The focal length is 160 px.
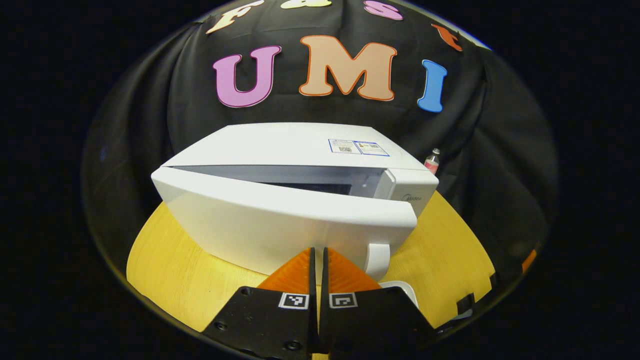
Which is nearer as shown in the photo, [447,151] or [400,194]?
[400,194]

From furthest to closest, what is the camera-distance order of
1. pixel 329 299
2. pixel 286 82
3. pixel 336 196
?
1. pixel 286 82
2. pixel 336 196
3. pixel 329 299

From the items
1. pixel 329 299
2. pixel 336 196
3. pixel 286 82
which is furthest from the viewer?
pixel 286 82

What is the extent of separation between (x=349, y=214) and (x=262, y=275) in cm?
25.3

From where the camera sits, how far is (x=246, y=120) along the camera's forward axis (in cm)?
51.6

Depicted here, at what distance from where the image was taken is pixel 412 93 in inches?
16.69

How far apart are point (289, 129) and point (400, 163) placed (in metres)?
0.204

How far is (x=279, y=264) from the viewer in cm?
18.6

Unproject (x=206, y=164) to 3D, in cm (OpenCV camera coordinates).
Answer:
(-14.0, -2.6, 15.9)

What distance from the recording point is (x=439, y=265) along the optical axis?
0.823 ft

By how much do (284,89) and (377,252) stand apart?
56.5 cm

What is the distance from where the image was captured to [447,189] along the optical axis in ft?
2.164

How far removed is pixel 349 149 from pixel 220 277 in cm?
35.8

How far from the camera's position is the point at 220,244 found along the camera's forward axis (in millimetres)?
183

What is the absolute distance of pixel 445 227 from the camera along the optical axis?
353 millimetres

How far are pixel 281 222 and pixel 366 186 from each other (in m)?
0.110

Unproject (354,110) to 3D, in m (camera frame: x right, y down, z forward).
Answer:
(0.115, -0.275, 0.479)

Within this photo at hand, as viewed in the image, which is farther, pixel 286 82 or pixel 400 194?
pixel 286 82

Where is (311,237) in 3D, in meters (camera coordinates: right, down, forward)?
(-0.007, 0.053, 0.130)

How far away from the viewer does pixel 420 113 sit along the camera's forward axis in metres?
0.466

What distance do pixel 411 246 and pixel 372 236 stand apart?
0.292 m

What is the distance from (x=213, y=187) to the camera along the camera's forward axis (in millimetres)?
122

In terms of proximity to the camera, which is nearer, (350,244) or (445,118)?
(350,244)
